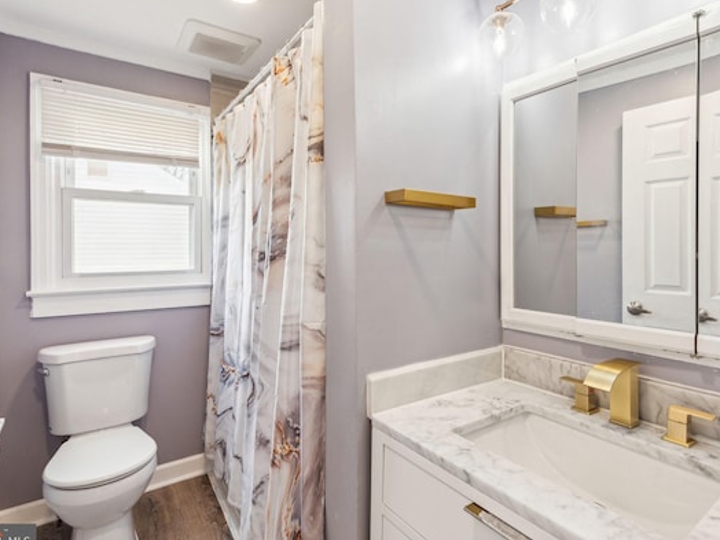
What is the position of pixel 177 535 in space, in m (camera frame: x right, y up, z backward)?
(-0.85, -1.25, -1.95)

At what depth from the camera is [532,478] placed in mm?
772

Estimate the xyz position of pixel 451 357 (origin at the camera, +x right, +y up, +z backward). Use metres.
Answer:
(0.29, -0.28, -1.26)

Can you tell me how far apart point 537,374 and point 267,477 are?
1.06 metres

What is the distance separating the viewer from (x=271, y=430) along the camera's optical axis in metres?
1.53

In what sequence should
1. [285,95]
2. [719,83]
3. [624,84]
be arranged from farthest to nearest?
[285,95]
[624,84]
[719,83]

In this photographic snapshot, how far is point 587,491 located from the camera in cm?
99

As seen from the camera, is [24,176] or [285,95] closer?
[285,95]

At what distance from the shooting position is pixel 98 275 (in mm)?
2203

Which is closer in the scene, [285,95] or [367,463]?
[367,463]

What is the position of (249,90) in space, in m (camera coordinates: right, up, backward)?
(-0.51, 0.84, -1.87)

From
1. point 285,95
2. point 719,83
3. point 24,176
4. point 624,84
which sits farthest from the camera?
point 24,176

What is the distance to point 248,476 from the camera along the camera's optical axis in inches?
66.9

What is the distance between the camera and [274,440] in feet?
4.58

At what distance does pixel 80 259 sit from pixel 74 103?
2.65 feet

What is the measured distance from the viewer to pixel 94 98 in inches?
86.0

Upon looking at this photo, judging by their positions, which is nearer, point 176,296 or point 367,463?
point 367,463

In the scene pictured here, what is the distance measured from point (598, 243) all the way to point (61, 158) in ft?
8.18

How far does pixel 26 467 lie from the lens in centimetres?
207

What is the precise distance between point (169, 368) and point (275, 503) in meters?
1.31

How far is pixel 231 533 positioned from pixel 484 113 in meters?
2.13

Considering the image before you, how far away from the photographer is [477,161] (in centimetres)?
131

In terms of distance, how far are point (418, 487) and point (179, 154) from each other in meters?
2.23
